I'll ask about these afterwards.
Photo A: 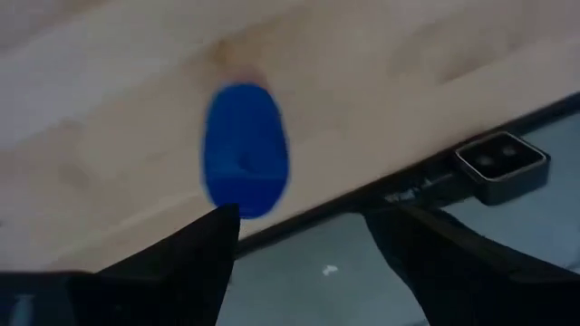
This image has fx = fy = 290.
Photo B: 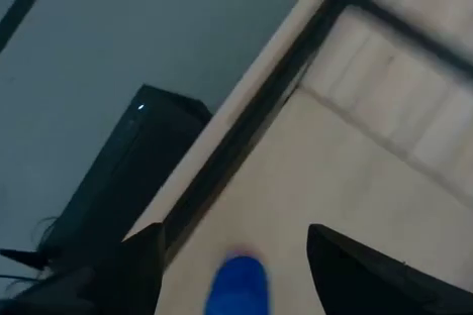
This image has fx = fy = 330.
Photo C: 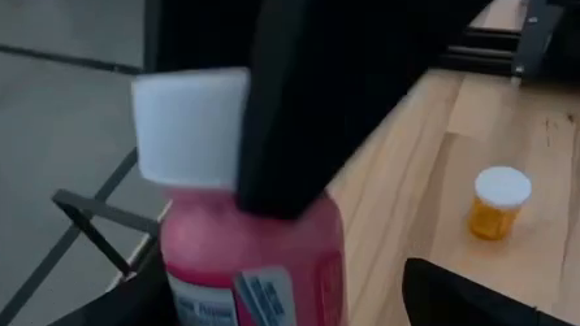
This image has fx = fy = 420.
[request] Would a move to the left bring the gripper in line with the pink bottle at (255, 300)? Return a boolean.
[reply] true
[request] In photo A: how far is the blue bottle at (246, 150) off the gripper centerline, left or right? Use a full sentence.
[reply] Laterally, the blue bottle at (246, 150) lies away from the gripper tips by 0.031 m to the left.
